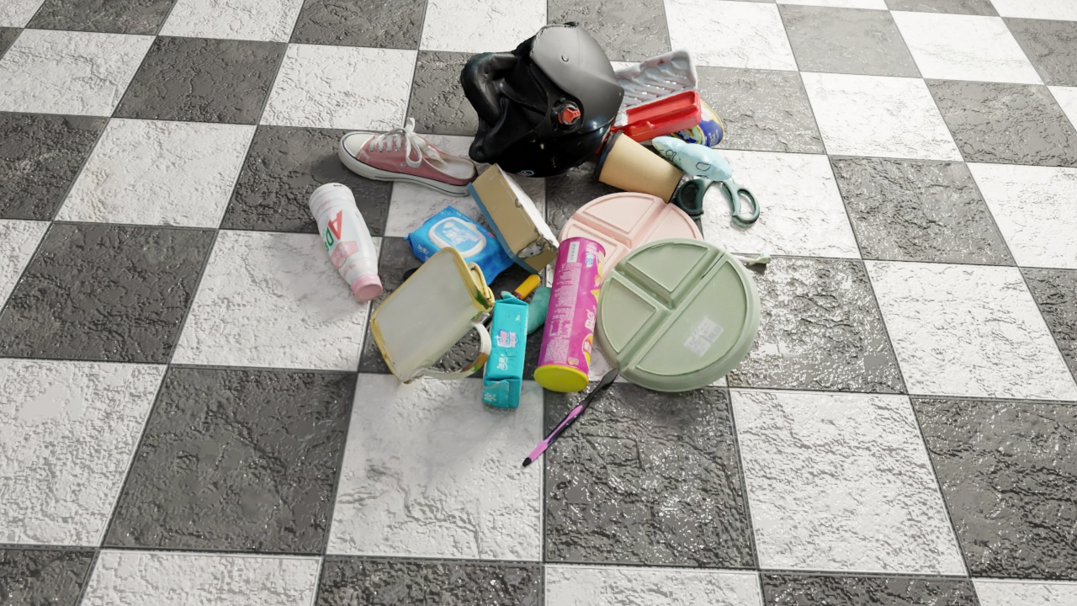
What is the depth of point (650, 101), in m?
1.29
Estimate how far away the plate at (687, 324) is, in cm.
105.6
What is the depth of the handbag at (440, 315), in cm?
99.7
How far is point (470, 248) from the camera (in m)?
1.12
